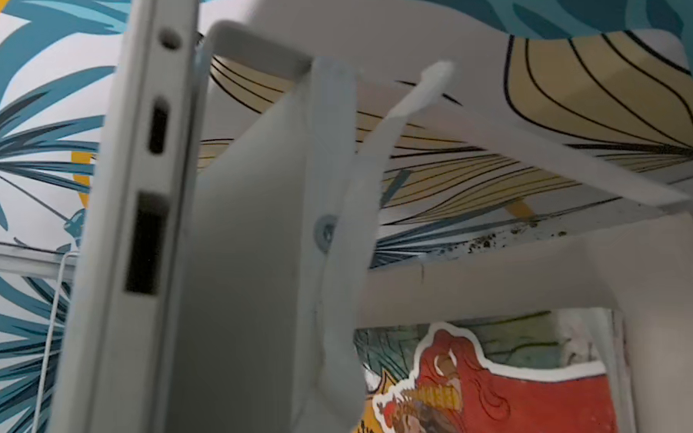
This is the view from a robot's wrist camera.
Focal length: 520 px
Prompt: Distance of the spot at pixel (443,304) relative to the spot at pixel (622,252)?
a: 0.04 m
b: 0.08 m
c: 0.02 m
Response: b

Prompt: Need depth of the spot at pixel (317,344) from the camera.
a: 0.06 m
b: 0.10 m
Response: b

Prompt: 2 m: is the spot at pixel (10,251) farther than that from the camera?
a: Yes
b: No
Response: b

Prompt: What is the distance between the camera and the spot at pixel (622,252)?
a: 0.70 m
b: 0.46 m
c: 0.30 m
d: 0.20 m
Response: d

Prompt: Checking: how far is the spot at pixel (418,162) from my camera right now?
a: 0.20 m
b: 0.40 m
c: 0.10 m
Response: b

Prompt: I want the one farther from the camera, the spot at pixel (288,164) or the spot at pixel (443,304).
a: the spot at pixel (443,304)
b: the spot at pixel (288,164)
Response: a

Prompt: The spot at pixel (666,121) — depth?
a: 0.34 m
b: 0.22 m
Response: a

